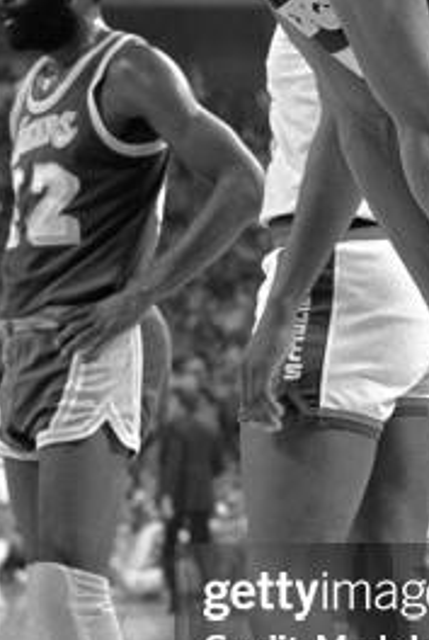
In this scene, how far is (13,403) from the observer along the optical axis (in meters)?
8.73

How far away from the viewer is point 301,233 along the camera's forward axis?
21.8 feet

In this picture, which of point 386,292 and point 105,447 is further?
point 105,447

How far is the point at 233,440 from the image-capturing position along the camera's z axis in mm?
35623

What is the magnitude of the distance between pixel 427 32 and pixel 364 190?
73 centimetres

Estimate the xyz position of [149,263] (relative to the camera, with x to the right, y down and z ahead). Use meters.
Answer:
(-0.15, -0.13, 8.80)

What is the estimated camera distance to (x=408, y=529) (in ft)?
23.7

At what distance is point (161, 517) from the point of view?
3038cm

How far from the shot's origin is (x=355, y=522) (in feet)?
23.8

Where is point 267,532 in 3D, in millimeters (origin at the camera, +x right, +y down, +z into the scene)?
(96, 381, 6858)

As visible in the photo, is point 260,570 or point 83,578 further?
point 83,578

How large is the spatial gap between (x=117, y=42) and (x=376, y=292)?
181cm

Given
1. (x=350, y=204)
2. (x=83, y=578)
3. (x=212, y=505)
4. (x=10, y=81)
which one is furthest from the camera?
(x=10, y=81)

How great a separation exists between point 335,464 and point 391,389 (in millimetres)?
243

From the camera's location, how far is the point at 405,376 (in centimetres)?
712

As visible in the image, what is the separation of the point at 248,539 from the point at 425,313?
0.60 metres

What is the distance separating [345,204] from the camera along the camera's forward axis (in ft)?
21.8

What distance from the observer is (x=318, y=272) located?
22.3 feet

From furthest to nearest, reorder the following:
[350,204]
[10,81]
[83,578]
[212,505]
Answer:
[10,81] → [212,505] → [83,578] → [350,204]

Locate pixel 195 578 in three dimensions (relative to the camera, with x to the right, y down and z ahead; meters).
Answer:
(-0.15, 1.94, 28.66)

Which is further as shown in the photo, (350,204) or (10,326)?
(10,326)

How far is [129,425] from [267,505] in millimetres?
1817

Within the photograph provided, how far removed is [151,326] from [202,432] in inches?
776
